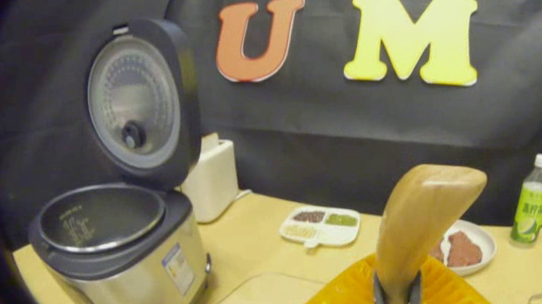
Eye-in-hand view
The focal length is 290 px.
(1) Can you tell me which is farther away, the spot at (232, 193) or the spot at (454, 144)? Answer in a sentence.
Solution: Between the spot at (454, 144) and the spot at (232, 193), the one that lies farther from the camera is the spot at (232, 193).
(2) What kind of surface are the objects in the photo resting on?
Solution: A pale yellowish tabletop
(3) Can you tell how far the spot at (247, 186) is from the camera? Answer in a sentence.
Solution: In camera coordinates, the spot at (247, 186) has a depth of 875 mm.
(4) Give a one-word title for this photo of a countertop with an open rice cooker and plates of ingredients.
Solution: Cooking
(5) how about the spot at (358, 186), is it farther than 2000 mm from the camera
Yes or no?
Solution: No
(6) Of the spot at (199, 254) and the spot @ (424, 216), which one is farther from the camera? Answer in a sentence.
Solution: Of the pair the spot @ (424, 216) and the spot at (199, 254), the one farther out is the spot at (199, 254).
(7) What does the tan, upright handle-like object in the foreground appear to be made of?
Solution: Light brown wood
